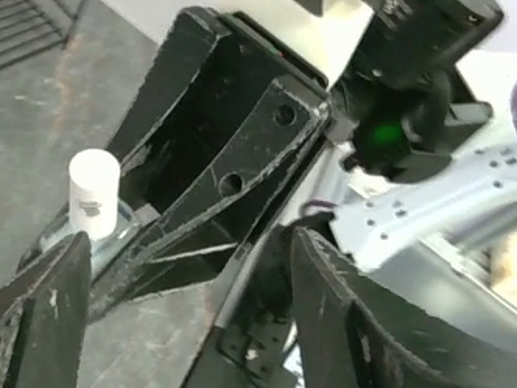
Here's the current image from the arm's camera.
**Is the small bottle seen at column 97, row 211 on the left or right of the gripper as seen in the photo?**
For the small bottle seen at column 97, row 211, it's left.

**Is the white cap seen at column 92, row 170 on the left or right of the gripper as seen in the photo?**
For the white cap seen at column 92, row 170, it's left.

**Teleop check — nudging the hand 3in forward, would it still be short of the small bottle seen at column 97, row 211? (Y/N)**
N.

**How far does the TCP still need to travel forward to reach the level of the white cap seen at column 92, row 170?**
The white cap seen at column 92, row 170: 0.038m.

